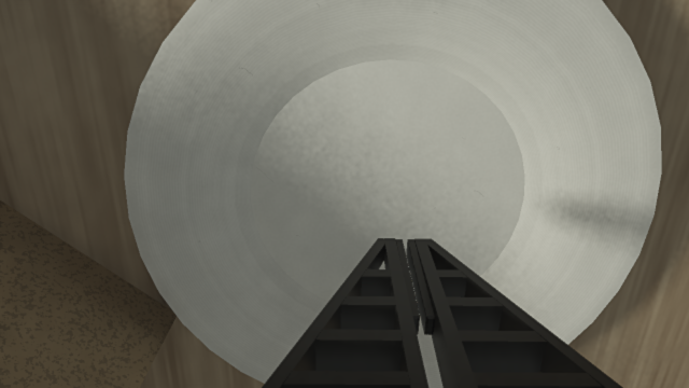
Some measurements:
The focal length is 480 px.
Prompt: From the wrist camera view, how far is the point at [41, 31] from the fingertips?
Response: 11.4cm

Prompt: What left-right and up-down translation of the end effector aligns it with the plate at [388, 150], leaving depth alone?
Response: Left by 0.1cm, then up by 1.2cm

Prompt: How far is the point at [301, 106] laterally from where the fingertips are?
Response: Left by 2.6cm

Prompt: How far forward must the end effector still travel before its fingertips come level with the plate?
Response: 3.5cm

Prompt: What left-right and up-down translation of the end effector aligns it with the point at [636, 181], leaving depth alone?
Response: Right by 6.6cm, then up by 0.7cm

